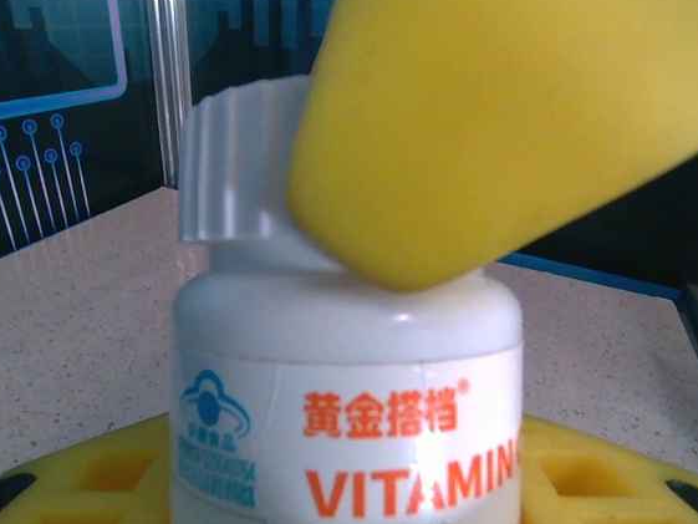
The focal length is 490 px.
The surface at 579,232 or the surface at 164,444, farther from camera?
The surface at 579,232.
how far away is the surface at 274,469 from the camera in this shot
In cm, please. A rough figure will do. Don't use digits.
Five centimetres.
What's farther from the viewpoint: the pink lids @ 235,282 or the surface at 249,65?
No pink lids in view.
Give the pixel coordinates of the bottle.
351,425
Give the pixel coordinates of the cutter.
Not in this picture.
